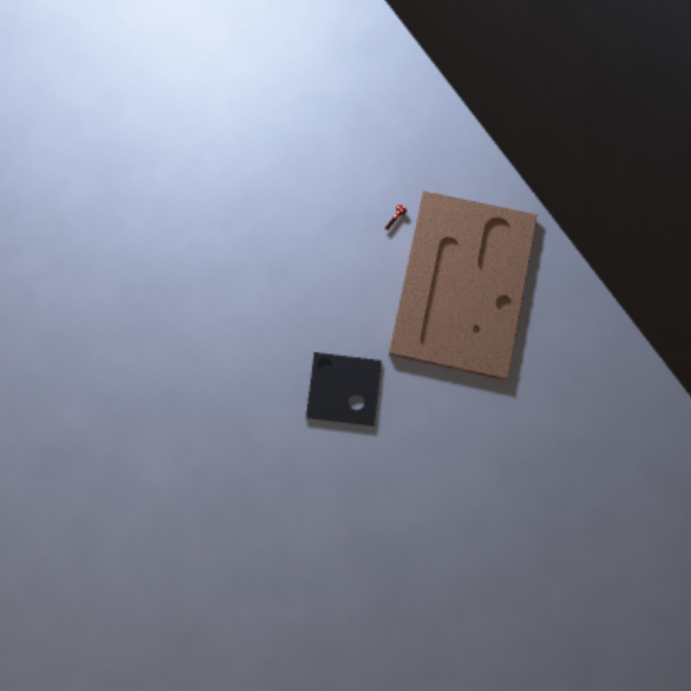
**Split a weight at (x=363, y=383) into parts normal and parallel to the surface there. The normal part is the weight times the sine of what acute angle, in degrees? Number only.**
90

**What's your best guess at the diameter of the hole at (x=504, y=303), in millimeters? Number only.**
20

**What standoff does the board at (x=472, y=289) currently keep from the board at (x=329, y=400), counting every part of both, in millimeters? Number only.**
12

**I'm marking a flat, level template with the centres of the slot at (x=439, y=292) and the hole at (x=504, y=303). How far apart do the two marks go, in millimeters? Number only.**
78

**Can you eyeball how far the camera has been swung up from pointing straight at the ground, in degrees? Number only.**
10

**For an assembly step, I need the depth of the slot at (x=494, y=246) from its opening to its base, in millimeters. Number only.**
8

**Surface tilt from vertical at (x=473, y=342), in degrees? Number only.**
89

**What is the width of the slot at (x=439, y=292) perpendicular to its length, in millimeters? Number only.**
24

